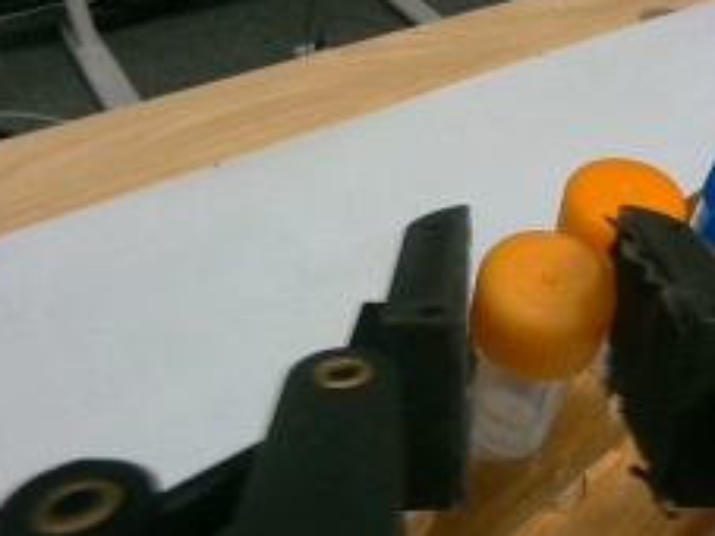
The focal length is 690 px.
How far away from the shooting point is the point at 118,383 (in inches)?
9.49

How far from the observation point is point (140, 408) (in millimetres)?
234

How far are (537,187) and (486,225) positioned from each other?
3.7 centimetres

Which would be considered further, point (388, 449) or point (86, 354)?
point (86, 354)

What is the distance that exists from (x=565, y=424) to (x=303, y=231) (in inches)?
7.11

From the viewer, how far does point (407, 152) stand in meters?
0.327

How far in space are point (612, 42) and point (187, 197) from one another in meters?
0.272

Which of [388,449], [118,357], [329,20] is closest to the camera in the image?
[388,449]

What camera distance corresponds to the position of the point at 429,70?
16.46 inches

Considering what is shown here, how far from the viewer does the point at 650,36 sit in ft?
1.340

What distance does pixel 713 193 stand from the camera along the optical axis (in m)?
0.124

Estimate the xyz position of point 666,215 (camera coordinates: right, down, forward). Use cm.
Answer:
(4.3, -0.7, 9.0)

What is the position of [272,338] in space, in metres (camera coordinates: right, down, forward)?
(-0.028, 0.025, 0.251)

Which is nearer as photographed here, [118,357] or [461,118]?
[118,357]

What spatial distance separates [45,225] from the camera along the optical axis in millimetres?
296

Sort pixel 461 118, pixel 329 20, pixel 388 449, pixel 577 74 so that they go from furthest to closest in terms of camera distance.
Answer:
pixel 329 20
pixel 577 74
pixel 461 118
pixel 388 449

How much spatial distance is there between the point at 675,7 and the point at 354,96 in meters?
0.275

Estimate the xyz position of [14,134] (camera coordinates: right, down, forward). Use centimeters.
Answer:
(-63.5, -25.6, 141.1)

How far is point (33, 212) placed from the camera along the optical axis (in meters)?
0.332

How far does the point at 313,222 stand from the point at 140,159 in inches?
4.50

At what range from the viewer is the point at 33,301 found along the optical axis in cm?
26.8

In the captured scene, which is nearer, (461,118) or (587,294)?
(587,294)

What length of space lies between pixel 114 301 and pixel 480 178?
0.522 ft
